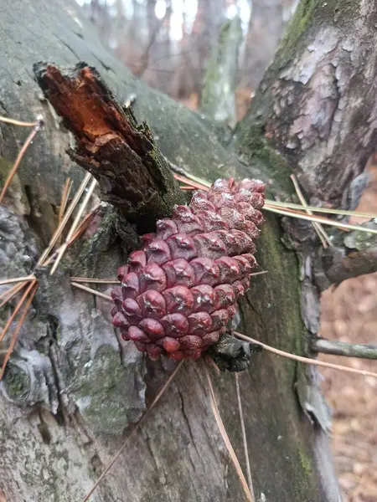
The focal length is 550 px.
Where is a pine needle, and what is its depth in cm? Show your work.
Position in the image: (133, 431)
Endpoints: (85, 501), (183, 359)
Size in pixels = sqrt((183 - 85)^2 + (501 - 359)^2) = 173 px
True size: about 6.2 cm
Depth = focal length * true size / size in pixels = 550 * 6.2 / 173 = 19.7 cm
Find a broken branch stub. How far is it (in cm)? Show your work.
Position in the image: (111, 144)
Endpoints: (47, 64), (164, 216)
Size in pixels = sqrt((164 - 47)^2 + (216 - 64)^2) = 192 px
True size: about 5.5 cm
Depth = focal length * true size / size in pixels = 550 * 5.5 / 192 = 15.8 cm
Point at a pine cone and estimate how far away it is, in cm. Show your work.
Position in the image: (190, 273)
Endpoints: (140, 350), (252, 181)
Size in pixels = sqrt((252 - 140)^2 + (350 - 181)^2) = 203 px
True size: about 6.1 cm
Depth = focal length * true size / size in pixels = 550 * 6.1 / 203 = 16.5 cm
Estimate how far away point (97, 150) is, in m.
0.153
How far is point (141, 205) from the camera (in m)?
0.171
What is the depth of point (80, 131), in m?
0.152
